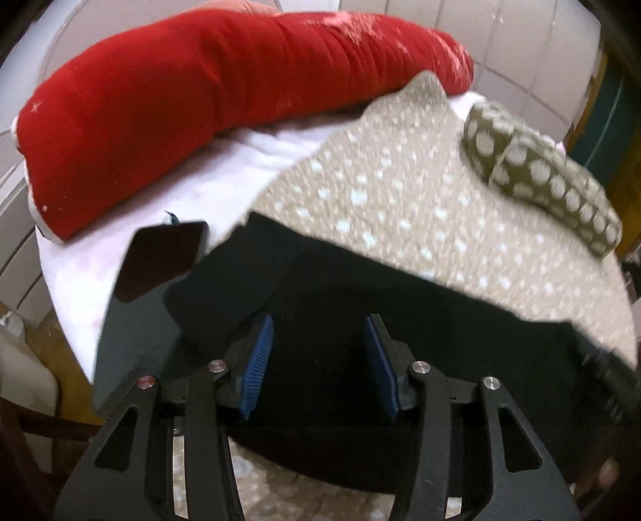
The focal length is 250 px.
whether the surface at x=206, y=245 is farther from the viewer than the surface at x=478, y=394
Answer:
yes
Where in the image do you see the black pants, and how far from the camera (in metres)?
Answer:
x=460, y=334, 0.15 m
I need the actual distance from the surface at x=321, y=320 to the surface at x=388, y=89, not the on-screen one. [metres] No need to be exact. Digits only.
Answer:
0.42
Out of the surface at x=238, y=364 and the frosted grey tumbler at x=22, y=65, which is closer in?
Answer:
frosted grey tumbler not visible
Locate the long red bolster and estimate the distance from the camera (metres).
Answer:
x=200, y=104, 0.18 m
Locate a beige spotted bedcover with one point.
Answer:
x=401, y=192
